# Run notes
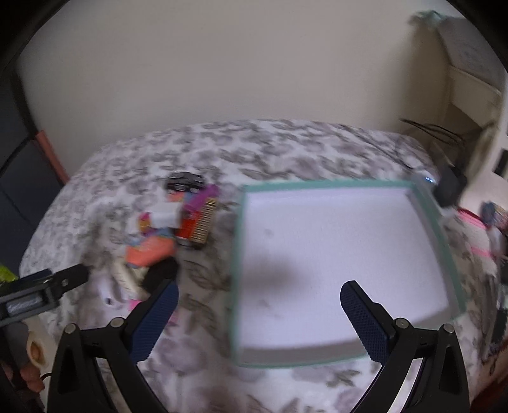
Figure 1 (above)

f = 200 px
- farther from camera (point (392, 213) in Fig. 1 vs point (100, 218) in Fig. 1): point (100, 218) in Fig. 1
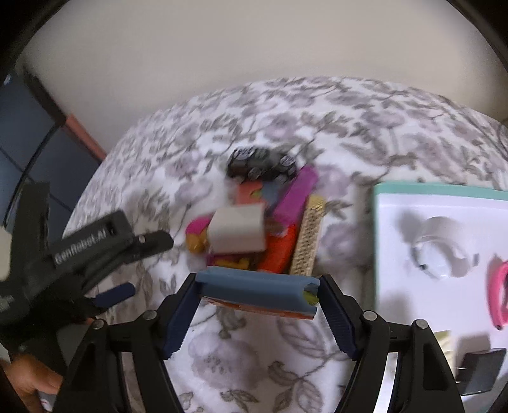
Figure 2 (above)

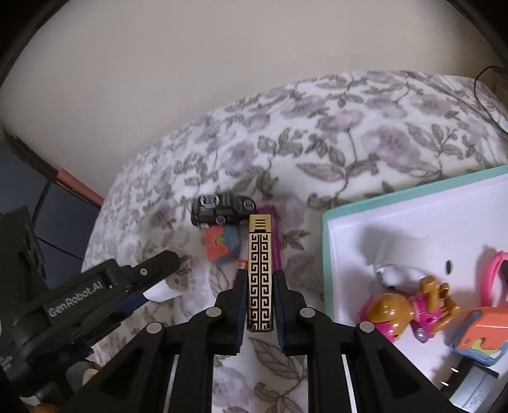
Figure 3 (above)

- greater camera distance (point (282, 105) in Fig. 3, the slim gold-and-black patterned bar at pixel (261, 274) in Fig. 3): point (282, 105) in Fig. 3
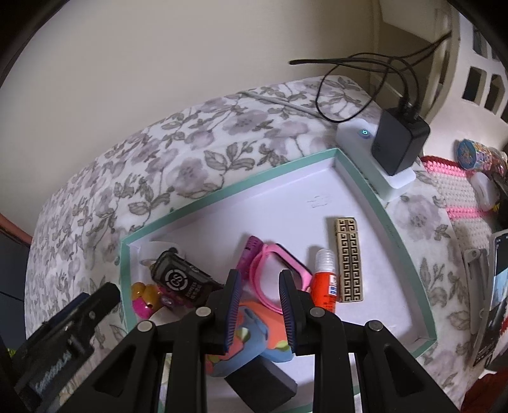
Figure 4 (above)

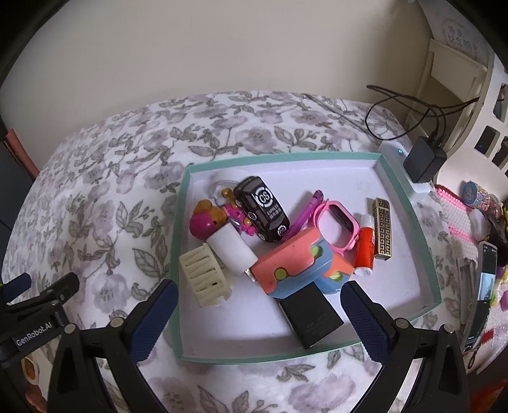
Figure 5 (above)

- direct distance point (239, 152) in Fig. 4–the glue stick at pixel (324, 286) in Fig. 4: 20.6cm
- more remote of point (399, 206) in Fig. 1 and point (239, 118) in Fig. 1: point (239, 118) in Fig. 1
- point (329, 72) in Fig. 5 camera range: 35.0cm
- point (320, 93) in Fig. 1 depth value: 40.5cm
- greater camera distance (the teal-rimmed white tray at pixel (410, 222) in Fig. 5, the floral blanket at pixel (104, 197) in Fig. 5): the floral blanket
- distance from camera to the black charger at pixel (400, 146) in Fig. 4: 13.5cm
